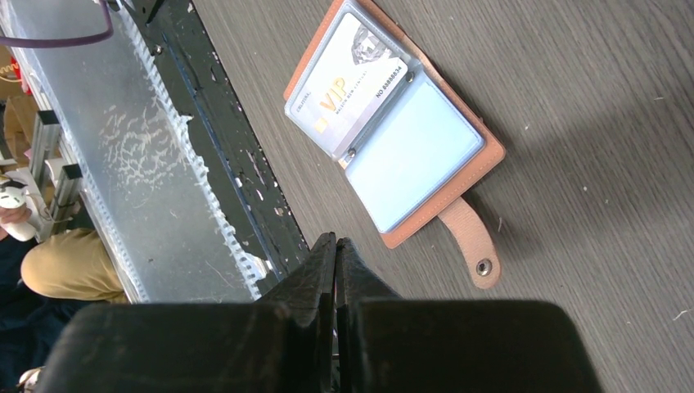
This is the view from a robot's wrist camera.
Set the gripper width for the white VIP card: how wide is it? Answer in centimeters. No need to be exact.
5 cm.
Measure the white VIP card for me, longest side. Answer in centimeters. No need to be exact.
9 cm.
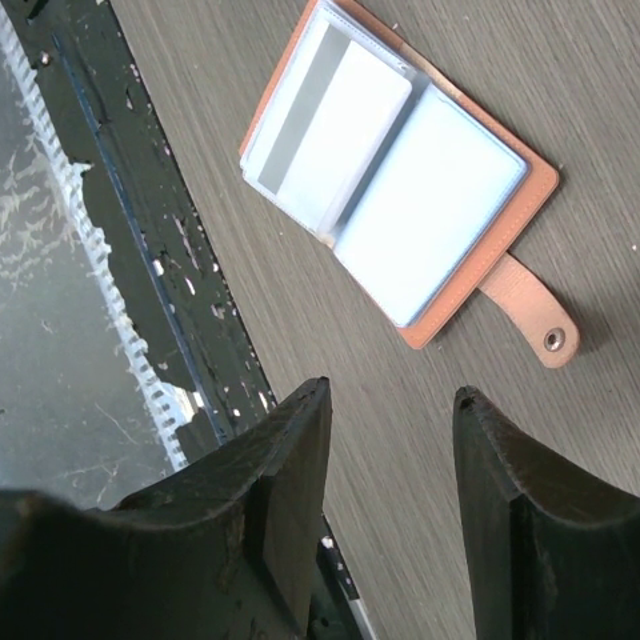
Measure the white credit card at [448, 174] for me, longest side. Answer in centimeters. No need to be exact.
9 cm.
